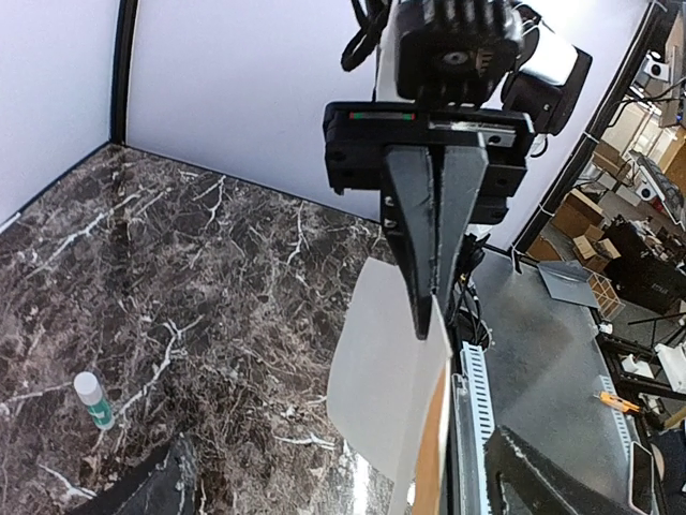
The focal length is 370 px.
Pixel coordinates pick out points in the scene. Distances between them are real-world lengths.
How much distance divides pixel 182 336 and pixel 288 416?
0.166 metres

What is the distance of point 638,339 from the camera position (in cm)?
232.5

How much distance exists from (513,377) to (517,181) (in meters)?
0.481

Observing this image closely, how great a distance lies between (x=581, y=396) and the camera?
55.7 centimetres

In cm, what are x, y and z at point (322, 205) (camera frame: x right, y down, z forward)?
(-2.5, -11.1, 75.8)

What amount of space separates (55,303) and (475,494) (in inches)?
23.63

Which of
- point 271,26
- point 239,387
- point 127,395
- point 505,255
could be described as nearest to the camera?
point 127,395

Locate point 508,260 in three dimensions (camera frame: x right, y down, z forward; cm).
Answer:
(42.6, 0.3, 83.4)

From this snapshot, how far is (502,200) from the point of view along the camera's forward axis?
0.190 meters

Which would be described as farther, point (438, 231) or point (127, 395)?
point (127, 395)

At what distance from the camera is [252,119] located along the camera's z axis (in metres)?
0.722

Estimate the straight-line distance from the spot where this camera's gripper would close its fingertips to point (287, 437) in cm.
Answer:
32.8

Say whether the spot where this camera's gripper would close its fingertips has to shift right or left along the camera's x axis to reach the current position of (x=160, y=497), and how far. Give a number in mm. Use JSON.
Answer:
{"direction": "left", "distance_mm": 44}

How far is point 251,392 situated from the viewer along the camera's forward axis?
1.342ft

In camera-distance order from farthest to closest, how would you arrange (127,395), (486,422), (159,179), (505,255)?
1. (505,255)
2. (159,179)
3. (486,422)
4. (127,395)

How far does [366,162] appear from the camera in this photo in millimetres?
170

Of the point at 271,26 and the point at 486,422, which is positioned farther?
the point at 271,26

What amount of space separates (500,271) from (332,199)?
41.5 centimetres

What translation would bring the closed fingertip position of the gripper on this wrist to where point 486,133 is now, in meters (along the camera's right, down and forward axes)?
(0.071, -0.115, 0.069)

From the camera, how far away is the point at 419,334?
14.5 centimetres

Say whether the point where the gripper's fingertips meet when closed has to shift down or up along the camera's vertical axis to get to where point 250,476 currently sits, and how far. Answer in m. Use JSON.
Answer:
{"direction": "down", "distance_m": 0.174}

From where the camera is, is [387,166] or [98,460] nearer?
[387,166]

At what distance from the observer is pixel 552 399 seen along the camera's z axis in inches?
21.00

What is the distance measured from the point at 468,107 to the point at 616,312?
3.220 m

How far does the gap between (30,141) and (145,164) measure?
0.252m

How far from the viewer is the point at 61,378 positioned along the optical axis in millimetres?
329

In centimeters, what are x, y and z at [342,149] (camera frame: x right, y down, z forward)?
(0.4, -4.9, 16.2)
